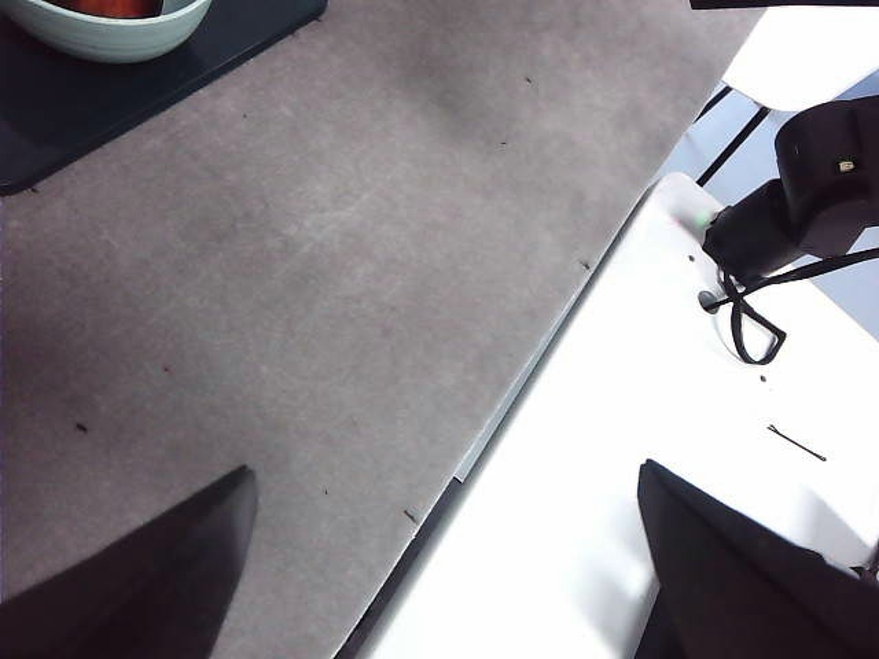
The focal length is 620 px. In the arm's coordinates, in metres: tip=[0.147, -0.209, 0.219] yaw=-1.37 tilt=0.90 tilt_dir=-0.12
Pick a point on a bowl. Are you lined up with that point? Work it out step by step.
Bowl: pixel (111, 33)
Spot straight below the gripper: (297, 582)
Error right in the picture ~ -0.122 m
Error up in the picture ~ 0.234 m
Picture right, in the arm's axes = (cos(yaw), sin(yaw)) = (cos(-1.37), sin(-1.37)) = (0.199, -0.980)
Picture up, in the arm's axes = (-sin(yaw), cos(yaw)) = (0.980, 0.199)
Move = error right * picture right + error up * picture up = -0.122 * (0.199, -0.980) + 0.234 * (0.980, 0.199) = (0.205, 0.166) m
New position = tip + move = (0.147, -0.209) + (0.205, 0.166) = (0.352, -0.043) m
Length of the move = sqrt(0.205**2 + 0.166**2) = 0.264 m
Lined up (within 0.02 m)? 0.264 >= 0.02, so no
